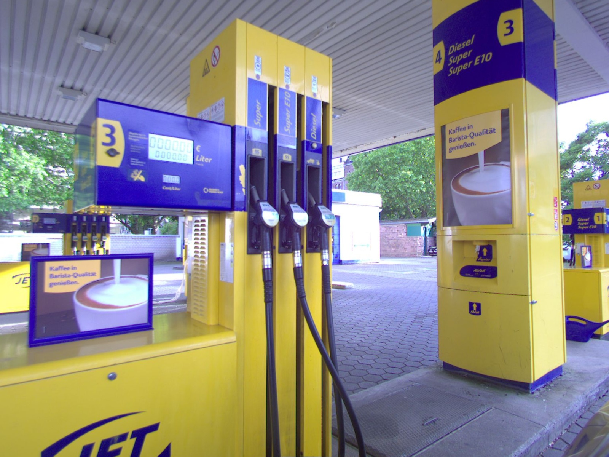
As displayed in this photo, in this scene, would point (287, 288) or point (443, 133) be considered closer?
point (443, 133)

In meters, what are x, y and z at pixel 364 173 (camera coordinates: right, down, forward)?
(6.43, -5.68, 40.18)

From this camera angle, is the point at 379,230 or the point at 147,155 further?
the point at 379,230

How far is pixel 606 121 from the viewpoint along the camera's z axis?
22734 mm

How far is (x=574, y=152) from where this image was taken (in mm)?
22570

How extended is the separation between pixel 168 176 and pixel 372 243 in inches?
965

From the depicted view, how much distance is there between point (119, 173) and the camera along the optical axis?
1320 millimetres

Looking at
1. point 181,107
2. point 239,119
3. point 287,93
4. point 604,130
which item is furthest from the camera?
point 604,130

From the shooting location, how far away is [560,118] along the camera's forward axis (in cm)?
372

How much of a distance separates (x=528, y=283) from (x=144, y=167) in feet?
51.6

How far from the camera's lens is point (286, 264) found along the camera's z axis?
1061 cm

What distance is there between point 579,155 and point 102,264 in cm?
2600

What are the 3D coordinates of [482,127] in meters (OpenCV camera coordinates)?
(1.63, -0.89, 3.44)

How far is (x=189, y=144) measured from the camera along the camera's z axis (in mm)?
1375

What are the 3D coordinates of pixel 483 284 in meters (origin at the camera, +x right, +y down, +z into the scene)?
(6.31, 1.90, 13.30)

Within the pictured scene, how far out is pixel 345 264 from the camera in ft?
75.5

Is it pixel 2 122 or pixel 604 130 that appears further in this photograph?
pixel 604 130

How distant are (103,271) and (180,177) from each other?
7.55m

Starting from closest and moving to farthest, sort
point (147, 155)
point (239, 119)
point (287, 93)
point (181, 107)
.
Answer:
point (147, 155) < point (181, 107) < point (287, 93) < point (239, 119)

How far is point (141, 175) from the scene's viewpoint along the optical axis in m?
1.39

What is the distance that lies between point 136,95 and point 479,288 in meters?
12.6

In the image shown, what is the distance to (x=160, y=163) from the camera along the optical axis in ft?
4.07

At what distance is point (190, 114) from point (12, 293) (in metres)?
7.17
